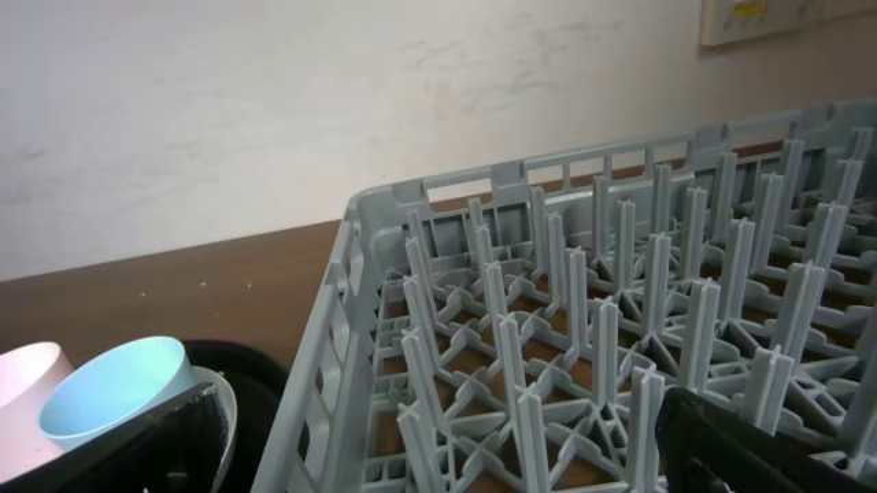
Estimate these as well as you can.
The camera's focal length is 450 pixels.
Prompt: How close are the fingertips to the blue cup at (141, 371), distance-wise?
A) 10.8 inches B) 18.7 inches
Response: A

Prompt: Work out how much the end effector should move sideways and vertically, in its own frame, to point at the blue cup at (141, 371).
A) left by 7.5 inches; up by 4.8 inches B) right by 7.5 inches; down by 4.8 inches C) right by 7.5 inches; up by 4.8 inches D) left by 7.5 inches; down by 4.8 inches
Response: D

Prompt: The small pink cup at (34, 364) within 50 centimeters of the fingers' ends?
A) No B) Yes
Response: B

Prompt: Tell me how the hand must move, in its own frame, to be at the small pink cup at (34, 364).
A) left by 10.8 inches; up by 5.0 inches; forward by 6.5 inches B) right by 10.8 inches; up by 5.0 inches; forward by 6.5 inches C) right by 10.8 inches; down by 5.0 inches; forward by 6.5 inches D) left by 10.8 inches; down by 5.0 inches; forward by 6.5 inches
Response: D

